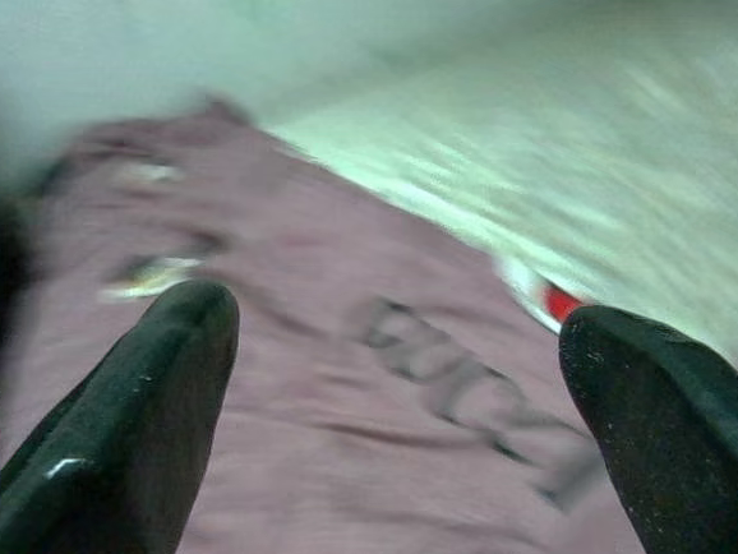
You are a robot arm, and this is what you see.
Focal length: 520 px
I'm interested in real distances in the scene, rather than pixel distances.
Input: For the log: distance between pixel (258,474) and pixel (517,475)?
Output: around 5.3 inches
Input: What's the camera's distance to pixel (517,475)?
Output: around 8.2 inches
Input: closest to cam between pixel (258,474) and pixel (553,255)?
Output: pixel (258,474)
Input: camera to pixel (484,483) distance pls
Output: around 8.4 inches
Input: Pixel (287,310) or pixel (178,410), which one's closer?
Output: pixel (178,410)
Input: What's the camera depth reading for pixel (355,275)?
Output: around 17.2 inches
